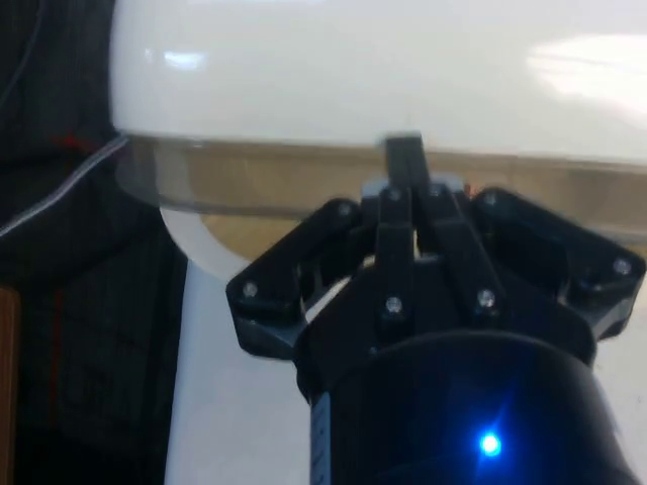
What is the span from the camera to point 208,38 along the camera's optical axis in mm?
249

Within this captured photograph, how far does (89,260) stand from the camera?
81.8 centimetres

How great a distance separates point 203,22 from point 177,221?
178mm

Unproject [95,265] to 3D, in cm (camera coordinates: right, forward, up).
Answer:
(-30.9, 83.0, -1.6)

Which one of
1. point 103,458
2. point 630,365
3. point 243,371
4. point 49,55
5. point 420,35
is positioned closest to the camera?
point 420,35

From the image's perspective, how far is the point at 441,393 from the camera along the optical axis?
0.118 meters

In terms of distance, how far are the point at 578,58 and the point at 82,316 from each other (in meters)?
1.494

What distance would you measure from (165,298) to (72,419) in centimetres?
46.8

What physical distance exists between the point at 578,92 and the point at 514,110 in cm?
2.5

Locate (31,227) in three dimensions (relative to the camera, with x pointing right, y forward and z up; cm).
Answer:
(-70.2, 148.4, 6.1)

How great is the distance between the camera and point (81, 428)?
64.48 inches

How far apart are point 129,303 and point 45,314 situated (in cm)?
22.9

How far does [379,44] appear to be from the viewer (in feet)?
0.807

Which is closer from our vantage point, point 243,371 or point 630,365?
point 630,365

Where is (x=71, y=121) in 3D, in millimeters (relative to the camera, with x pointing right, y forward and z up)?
(-571, 1394, 296)

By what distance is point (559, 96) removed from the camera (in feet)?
0.812

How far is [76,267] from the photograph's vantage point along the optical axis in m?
0.783

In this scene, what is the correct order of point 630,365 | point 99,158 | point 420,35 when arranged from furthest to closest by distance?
point 99,158 > point 630,365 > point 420,35

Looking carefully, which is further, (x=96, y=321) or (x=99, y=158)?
(x=96, y=321)

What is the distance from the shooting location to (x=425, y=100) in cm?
25.3

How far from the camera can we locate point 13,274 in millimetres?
1533

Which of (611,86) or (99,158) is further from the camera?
(99,158)
